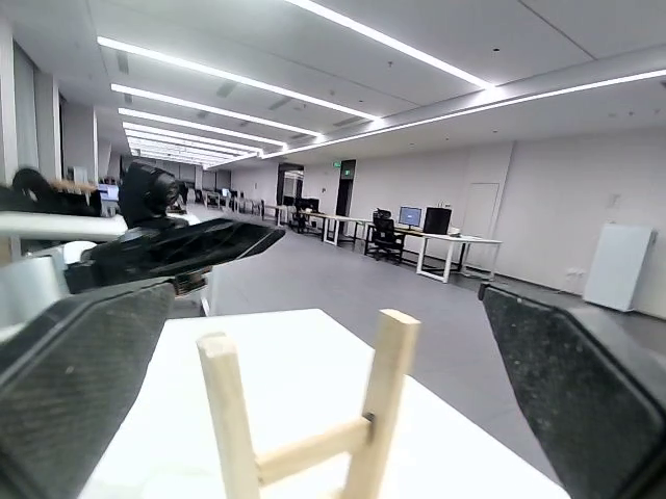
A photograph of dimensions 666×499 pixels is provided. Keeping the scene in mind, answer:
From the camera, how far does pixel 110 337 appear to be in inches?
2.60

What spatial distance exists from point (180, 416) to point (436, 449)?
37.2 cm

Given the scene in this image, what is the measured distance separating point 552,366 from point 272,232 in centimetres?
16.5

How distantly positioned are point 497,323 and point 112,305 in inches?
3.69

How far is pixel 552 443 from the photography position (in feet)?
0.222

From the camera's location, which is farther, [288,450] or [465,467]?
[465,467]

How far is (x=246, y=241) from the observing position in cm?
20.3

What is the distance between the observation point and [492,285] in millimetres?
90

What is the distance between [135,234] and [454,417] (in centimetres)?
53.7

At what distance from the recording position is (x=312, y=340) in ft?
2.468

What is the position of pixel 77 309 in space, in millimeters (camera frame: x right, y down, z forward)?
(-48, 8, 60)

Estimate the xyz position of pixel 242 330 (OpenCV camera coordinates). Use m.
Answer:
(-0.214, 0.151, 0.764)

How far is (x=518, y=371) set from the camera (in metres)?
0.078

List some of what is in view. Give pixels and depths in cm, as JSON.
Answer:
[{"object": "thin crossbar", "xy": [311, 449], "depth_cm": 24.3}]

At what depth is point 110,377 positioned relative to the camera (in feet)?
0.215

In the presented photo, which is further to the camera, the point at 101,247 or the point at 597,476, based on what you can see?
the point at 101,247

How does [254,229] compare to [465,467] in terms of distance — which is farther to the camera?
[465,467]

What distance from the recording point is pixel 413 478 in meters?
0.401
